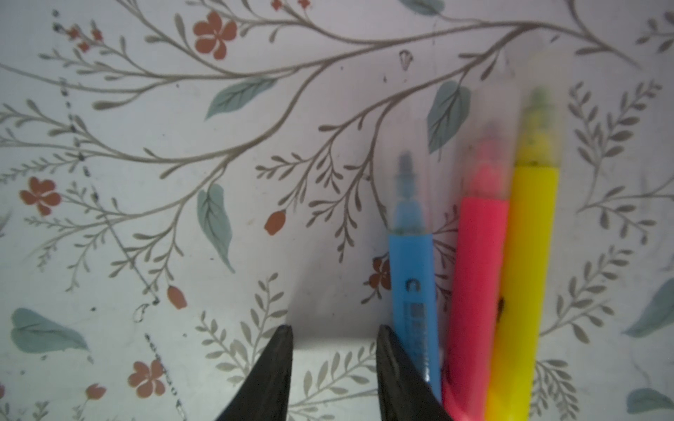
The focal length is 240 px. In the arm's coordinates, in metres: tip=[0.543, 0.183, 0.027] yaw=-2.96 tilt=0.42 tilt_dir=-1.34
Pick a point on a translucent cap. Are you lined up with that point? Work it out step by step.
Translucent cap: at (489, 153)
Where the gripper would land: (332, 333)
Gap right in the picture: about 0.057 m
Gap up in the picture: about 0.068 m
Picture right, in the arm's axes = (cos(yaw), sin(yaw)) = (cos(-2.96), sin(-2.96)) = (-0.984, -0.181)
Picture up, in the arm's axes = (-sin(yaw), cos(yaw)) = (0.181, -0.984)
Move = gap right * picture right + gap up * picture up = 0.057 * (-0.984, -0.181) + 0.068 * (0.181, -0.984) = (-0.044, -0.077) m
New position = tip + move = (0.543, 0.183) + (-0.044, -0.077) = (0.499, 0.106) m
Length of the move = sqrt((-0.044)^2 + (-0.077)^2) = 0.089 m
Lined up (within 0.02 m)? 0.089 >= 0.02, so no
